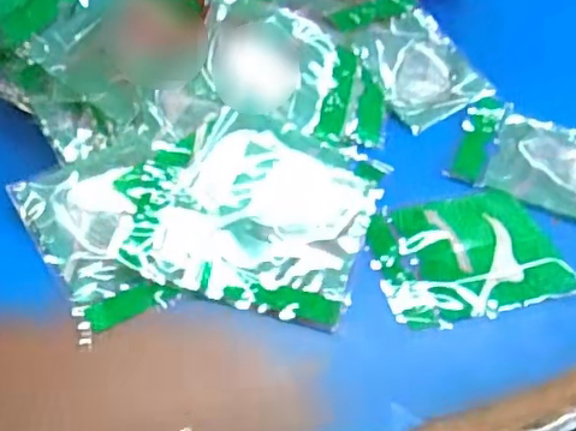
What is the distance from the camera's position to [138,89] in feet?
1.75

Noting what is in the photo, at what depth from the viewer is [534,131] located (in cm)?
62.0

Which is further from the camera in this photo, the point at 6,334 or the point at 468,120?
the point at 468,120

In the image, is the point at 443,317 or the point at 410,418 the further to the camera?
the point at 443,317

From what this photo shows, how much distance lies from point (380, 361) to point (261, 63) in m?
0.25

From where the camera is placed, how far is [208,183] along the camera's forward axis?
1.680ft

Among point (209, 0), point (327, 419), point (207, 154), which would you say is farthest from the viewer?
point (209, 0)

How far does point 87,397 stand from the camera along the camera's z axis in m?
0.42

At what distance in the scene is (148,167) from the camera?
0.51 meters

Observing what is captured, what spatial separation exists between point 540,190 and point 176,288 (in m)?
0.30

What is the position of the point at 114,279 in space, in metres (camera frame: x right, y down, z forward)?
(-0.117, 0.043, 0.468)

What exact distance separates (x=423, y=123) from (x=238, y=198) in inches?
7.56

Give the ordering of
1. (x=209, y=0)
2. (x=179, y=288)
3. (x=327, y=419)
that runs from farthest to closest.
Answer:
(x=209, y=0) > (x=179, y=288) > (x=327, y=419)

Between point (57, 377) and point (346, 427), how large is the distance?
17.9 cm

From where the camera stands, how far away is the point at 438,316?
19.02 inches

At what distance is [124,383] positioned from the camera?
1.402ft

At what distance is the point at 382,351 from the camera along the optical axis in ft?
1.51

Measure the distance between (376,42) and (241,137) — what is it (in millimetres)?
175

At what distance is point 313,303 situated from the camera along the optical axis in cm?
47.3

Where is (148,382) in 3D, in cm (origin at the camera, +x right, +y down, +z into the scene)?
(-8.6, 10.3, 42.9)

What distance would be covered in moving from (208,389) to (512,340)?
206 mm

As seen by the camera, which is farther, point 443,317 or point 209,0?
point 209,0

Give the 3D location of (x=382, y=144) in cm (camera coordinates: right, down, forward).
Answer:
(7.8, -5.8, 58.2)
